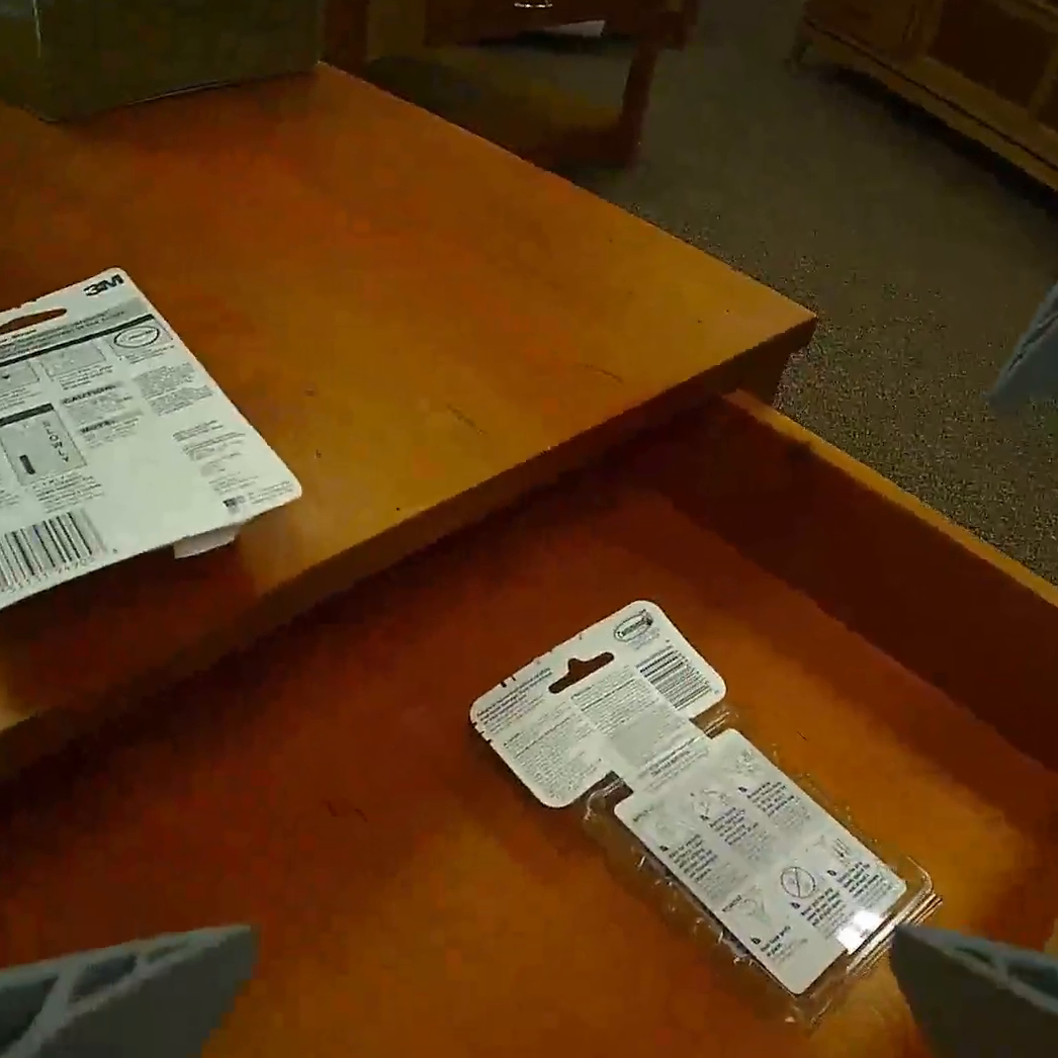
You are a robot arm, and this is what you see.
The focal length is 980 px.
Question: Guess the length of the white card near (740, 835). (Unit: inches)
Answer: 3.6 in or so.

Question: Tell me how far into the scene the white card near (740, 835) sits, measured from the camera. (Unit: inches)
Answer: Close to 14.2 in.

